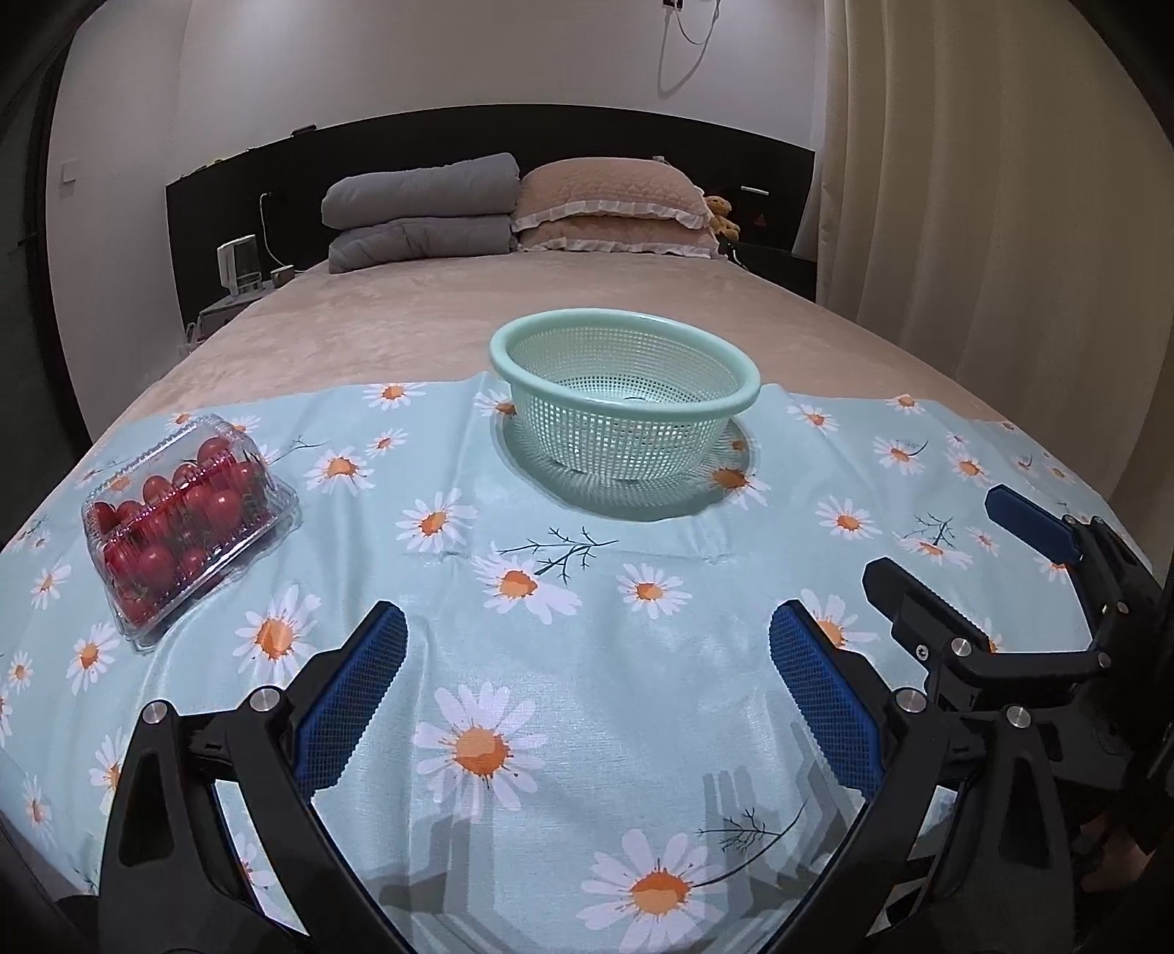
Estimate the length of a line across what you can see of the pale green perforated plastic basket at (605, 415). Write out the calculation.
Physical size ≈ 15.2 cm
Edge pixels: (509, 383), (745, 408)
Apparent size = √((745 - 509)² + (408 - 383)²) = 237 px
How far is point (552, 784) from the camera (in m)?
0.15
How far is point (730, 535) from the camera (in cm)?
28.5
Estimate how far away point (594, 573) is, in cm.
25.0
